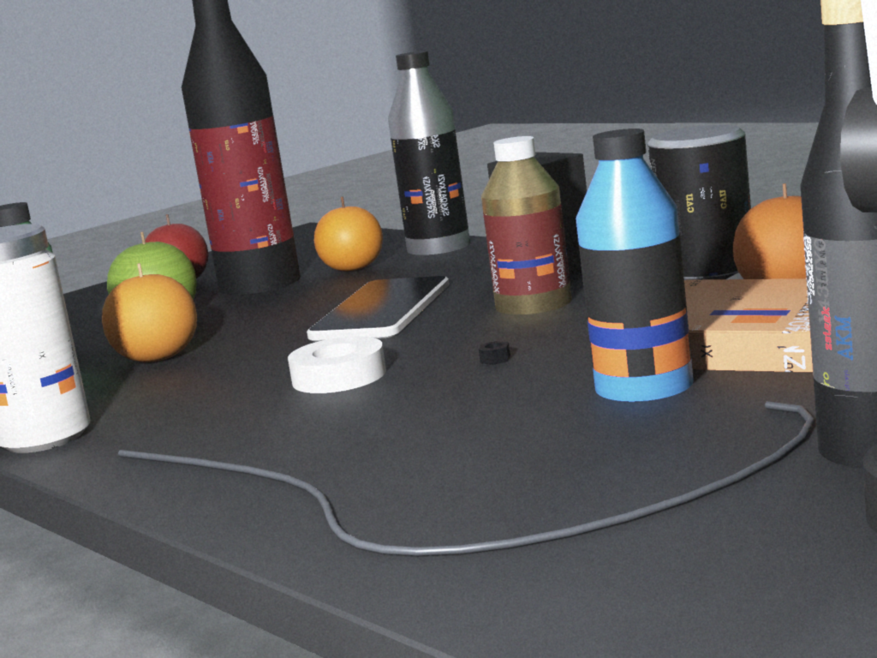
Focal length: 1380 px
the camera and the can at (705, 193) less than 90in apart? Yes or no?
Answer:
Yes.
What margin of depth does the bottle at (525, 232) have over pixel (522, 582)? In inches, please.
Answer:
16.2
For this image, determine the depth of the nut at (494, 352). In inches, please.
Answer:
36.4
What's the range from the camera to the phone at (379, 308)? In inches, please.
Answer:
42.7
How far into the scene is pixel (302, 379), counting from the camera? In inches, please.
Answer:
36.4
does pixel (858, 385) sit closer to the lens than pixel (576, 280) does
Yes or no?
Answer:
Yes.
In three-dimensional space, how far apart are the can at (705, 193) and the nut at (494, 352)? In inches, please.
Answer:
9.0
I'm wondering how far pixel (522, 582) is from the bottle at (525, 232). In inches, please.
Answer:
17.8
